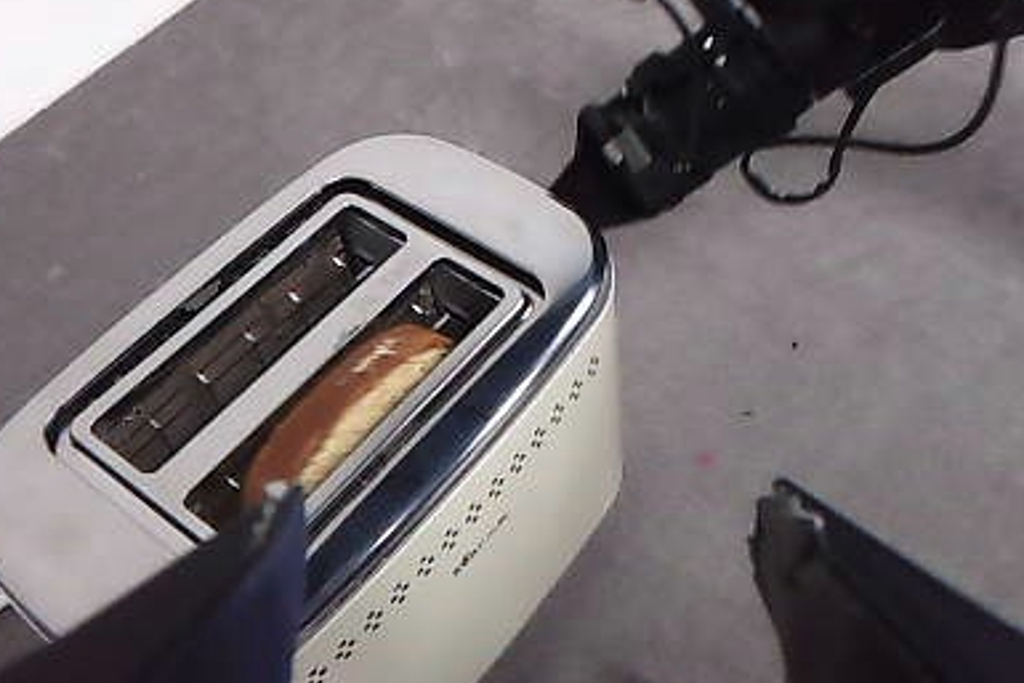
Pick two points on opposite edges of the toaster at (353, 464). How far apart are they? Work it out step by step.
Physical size ~ 21.4 cm
Edge pixels: (161, 287), (522, 621)
Size in pixels = sqrt((522 - 161)**2 + (621 - 287)**2) = 492 px
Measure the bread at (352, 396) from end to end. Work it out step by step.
Physical size ~ 9.1 cm
Edge pixels: (250, 499), (421, 328)
Size in pixels = sqrt((421 - 250)**2 + (499 - 328)**2) = 242 px
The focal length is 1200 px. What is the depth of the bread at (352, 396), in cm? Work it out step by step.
Distance = focal length * physical size / size in pixels = 1200 * 9.1 / 242 = 45.1 cm
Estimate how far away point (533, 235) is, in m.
0.494
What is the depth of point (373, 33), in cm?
88.6
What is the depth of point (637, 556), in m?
0.595
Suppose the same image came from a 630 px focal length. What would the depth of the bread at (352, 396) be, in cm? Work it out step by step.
Distance = focal length * physical size / size in pixels = 630 * 9.1 / 242 = 23.7 cm
